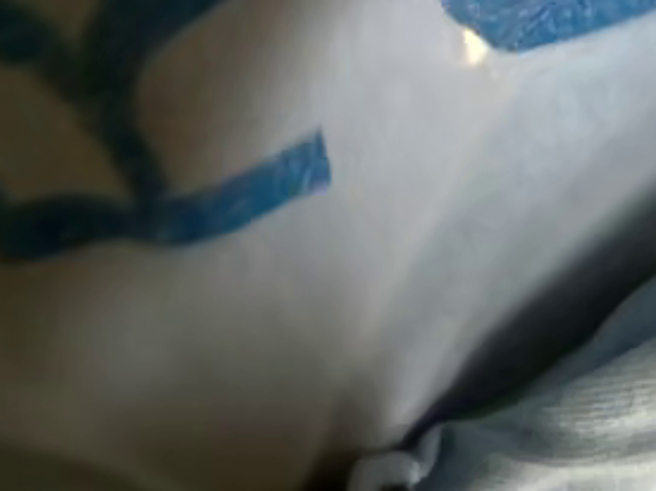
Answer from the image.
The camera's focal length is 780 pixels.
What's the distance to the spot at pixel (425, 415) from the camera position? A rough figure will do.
approx. 4 inches
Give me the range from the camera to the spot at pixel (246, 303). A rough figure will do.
approx. 4 inches
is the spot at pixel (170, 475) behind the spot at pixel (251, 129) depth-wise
yes
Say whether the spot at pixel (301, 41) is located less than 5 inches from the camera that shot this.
yes
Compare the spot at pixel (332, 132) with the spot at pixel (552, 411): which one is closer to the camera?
the spot at pixel (332, 132)
